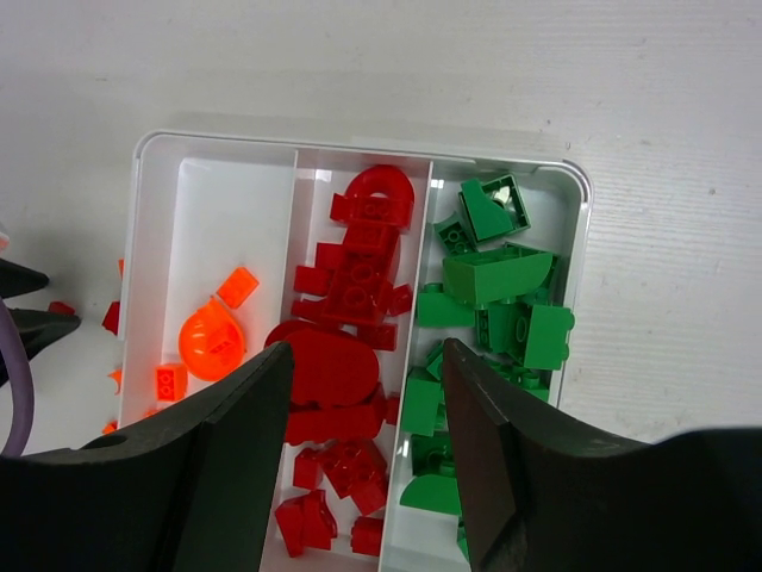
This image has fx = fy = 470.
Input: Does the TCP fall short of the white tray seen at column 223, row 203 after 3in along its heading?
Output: Yes
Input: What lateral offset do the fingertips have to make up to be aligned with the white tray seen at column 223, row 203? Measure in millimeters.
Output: 103mm to the left
